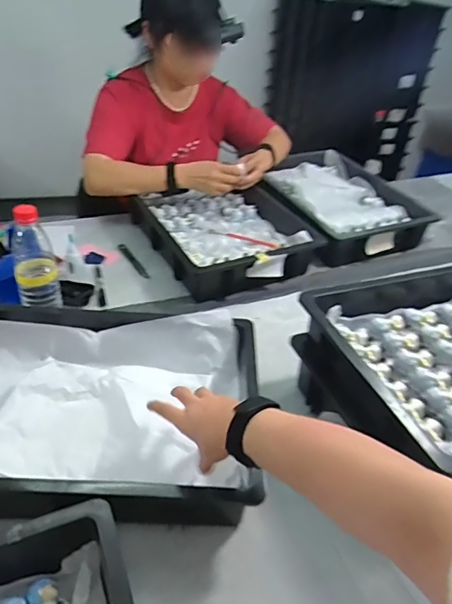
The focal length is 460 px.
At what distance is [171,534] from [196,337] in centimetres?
29.3

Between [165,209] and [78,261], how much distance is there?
27.3cm

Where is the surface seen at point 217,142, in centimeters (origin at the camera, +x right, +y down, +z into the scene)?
(-2.3, -44.6, 129.9)

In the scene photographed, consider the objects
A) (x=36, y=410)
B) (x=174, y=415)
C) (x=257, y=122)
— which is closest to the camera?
(x=174, y=415)

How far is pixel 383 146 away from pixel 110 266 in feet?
5.83

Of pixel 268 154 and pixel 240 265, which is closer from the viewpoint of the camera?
pixel 240 265

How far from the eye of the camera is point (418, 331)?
0.69 m

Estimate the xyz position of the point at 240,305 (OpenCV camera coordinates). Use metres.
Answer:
(0.028, 0.008, 0.914)

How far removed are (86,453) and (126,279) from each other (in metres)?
0.41

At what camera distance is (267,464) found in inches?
15.78

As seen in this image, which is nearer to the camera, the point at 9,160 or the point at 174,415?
the point at 174,415

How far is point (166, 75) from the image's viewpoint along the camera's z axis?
113.0cm

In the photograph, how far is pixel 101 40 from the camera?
1.99 metres

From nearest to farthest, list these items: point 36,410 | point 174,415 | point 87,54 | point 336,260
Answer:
1. point 174,415
2. point 36,410
3. point 336,260
4. point 87,54

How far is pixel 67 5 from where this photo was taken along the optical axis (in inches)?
78.57

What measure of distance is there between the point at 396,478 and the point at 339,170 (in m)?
1.15

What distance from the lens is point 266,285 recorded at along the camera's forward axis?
96.7cm

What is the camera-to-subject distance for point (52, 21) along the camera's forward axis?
1980mm

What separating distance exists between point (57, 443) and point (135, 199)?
591mm

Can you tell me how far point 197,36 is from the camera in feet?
3.47

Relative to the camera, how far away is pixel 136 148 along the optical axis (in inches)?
44.88

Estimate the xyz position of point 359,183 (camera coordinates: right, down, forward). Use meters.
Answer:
(0.369, -0.326, 1.275)

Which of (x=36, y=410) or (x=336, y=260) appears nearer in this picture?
(x=36, y=410)
